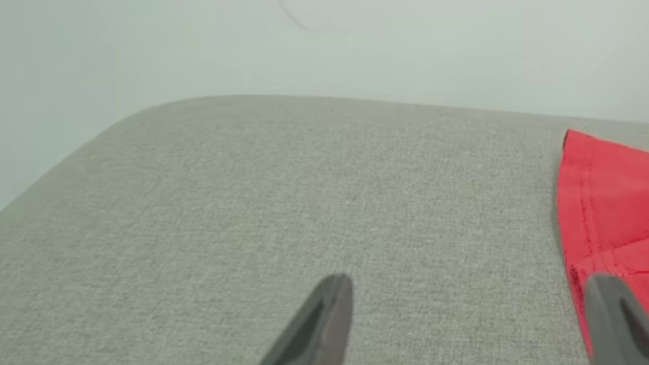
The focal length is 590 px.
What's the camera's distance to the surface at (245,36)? Estimated at 0.613m.
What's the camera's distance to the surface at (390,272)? Estimated at 0.252m.
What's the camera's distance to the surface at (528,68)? Estimated at 0.548m.
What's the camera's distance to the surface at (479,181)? Estimated at 0.311m.
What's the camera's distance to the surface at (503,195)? Estimated at 0.295m.
